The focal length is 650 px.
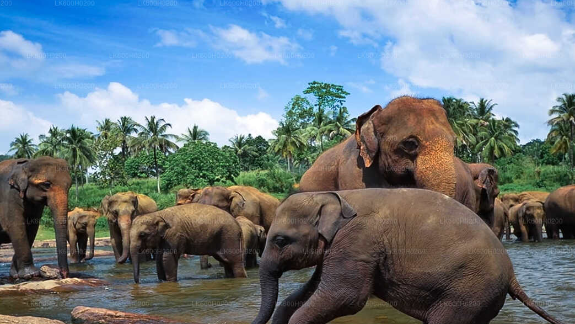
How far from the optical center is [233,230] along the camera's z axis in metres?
15.0

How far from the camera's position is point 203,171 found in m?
54.9

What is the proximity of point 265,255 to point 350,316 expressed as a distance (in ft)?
7.83

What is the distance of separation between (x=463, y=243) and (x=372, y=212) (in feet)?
3.02

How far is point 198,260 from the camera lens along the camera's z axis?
22.6 m

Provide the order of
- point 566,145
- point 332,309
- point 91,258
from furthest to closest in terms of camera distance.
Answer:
point 566,145
point 91,258
point 332,309

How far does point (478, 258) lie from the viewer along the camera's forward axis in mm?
6169

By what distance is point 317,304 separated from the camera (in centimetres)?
621

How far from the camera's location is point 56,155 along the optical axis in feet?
246

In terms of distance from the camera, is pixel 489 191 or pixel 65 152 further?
pixel 65 152

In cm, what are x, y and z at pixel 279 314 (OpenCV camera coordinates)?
(-9, 164, 694)

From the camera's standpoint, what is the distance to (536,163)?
71.0 metres

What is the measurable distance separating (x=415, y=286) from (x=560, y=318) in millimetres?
2800

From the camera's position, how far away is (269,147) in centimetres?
7778

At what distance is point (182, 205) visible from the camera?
1508cm

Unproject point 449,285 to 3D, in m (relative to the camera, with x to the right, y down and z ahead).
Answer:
(1.54, 1.17, 6.15)

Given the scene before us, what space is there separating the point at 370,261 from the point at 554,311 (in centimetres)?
366

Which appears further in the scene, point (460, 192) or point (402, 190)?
point (460, 192)

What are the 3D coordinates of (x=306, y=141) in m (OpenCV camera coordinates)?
(2.07, -2.31, 71.52)

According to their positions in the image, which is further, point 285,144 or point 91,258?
point 285,144

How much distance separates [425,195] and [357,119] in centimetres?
172

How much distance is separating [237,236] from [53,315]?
5.96 metres

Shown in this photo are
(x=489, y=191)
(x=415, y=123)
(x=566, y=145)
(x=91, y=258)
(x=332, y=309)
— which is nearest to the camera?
(x=332, y=309)
